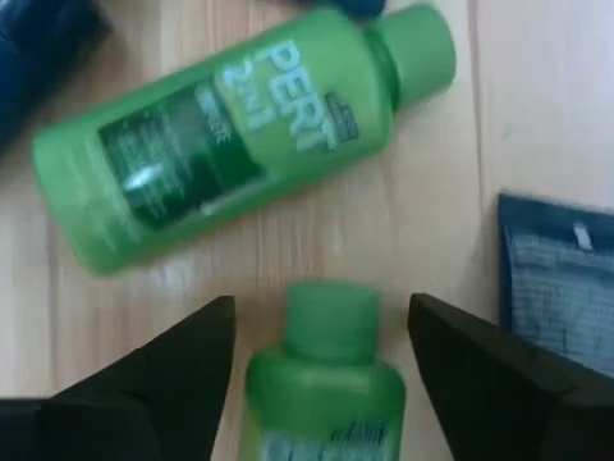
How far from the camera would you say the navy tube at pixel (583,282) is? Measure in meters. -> 0.106 meters
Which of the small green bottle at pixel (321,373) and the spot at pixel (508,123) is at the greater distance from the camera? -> the spot at pixel (508,123)
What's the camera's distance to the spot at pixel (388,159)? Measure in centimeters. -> 11.6 centimeters
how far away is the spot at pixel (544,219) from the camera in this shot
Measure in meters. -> 0.112 meters
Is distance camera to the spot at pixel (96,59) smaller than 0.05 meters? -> no
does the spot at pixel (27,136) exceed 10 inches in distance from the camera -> no
